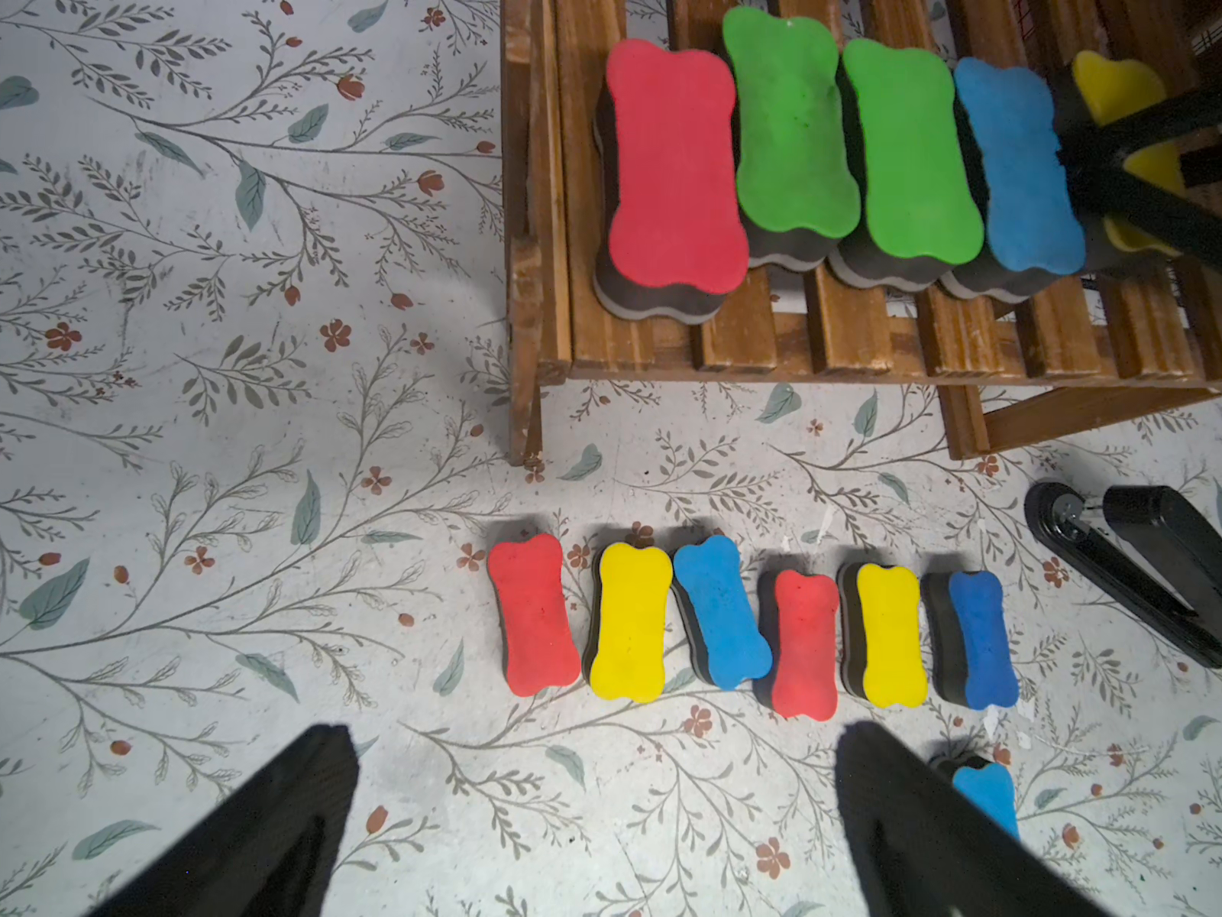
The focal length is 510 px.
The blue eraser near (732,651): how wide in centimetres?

About 3.5 centimeters

